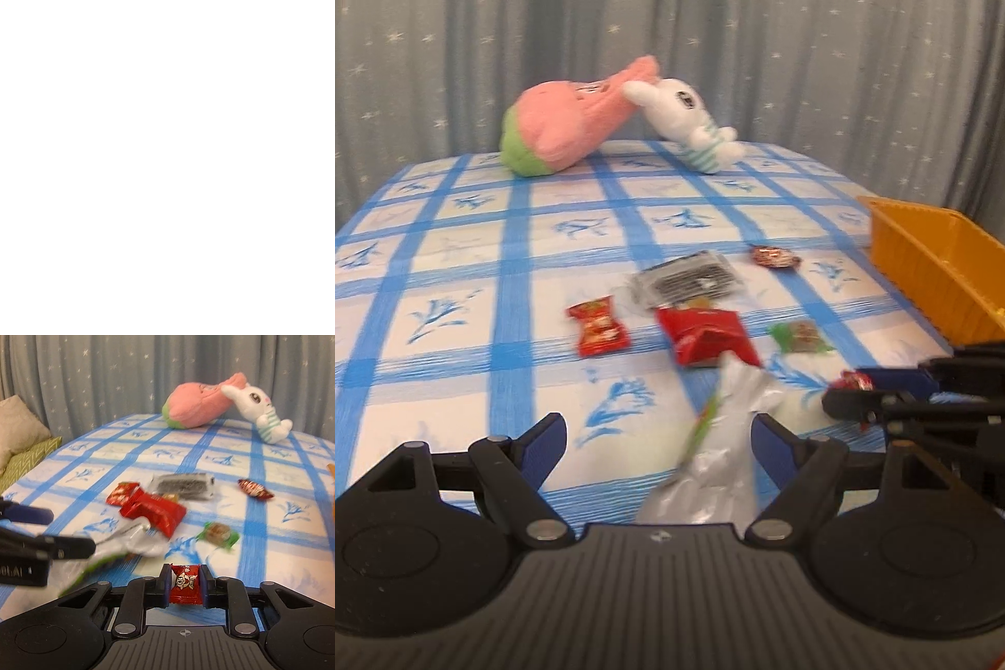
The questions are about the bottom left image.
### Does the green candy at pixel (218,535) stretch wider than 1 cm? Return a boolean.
true

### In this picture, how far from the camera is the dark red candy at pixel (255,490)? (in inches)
It's roughly 10.4 in from the lens.

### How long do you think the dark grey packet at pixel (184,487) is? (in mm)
It measures roughly 88 mm.

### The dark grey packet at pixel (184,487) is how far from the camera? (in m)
The dark grey packet at pixel (184,487) sits about 0.260 m away.

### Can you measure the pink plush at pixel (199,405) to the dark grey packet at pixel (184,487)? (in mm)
Close to 296 mm.

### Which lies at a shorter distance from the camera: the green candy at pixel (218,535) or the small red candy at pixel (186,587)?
The small red candy is nearer.

